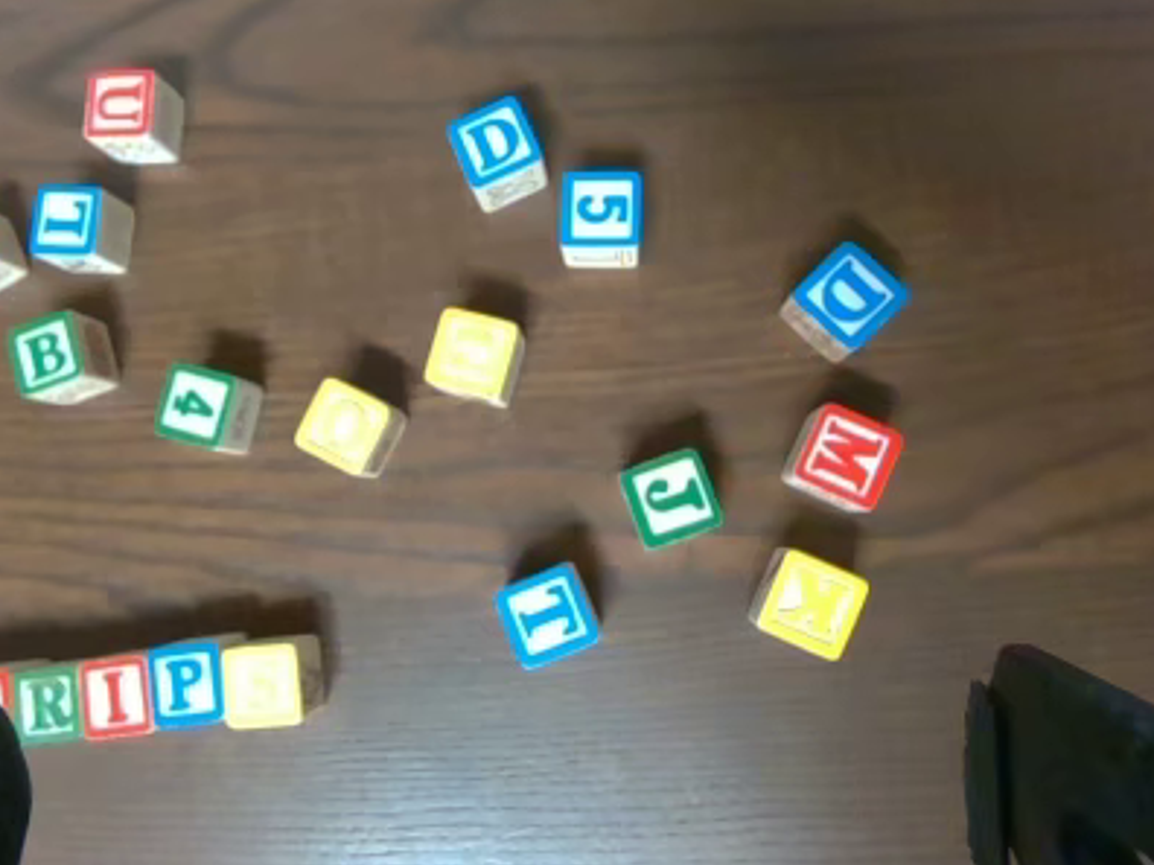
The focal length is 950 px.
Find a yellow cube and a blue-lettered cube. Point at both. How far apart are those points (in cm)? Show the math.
Yellow cube: pixel (808, 604), depth ≈ 33.3 cm
Blue-lettered cube: pixel (846, 301), depth ≈ 34.1 cm
Offset in the image plane ≈ 10.9 cm
Depth offset = 34.1 − 33.3 = 0.8 cm
Total distance = √(offset in the image plane² + depth offset²) = √(10.9² + 0.8²) = 10.9 cm
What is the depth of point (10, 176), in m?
0.439
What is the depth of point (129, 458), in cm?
41.3
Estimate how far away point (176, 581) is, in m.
0.403
